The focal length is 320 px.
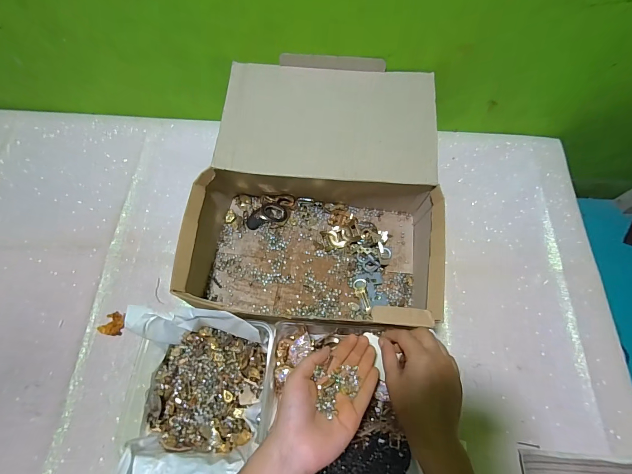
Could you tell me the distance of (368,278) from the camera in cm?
48.2

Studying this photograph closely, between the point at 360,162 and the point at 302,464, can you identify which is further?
the point at 360,162

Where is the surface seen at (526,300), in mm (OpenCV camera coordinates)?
(318, 96, 479)

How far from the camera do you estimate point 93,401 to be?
0.430 m

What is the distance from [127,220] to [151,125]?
201 millimetres

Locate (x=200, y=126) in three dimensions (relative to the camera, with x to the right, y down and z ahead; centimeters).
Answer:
(-22.5, -21.5, 61.5)

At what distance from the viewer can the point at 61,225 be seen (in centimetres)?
51.8

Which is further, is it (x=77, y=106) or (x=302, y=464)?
(x=77, y=106)

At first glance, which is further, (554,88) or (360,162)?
(554,88)

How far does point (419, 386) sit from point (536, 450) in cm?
24.4

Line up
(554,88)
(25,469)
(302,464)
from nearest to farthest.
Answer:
(302,464)
(25,469)
(554,88)

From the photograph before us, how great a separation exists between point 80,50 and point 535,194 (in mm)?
780

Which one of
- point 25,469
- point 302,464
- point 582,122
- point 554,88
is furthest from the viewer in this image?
point 582,122

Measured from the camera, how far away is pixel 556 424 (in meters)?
0.416

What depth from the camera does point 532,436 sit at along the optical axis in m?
0.414

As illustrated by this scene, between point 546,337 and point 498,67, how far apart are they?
0.402 m

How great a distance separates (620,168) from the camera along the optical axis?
0.654m

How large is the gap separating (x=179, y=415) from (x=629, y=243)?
2.994 ft

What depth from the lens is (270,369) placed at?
1.248 feet

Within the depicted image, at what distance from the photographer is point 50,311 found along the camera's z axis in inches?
18.68

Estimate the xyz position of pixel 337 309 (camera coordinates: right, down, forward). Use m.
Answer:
(0.032, 0.109, 0.474)

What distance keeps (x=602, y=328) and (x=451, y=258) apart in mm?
222

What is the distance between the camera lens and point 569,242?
0.502 metres
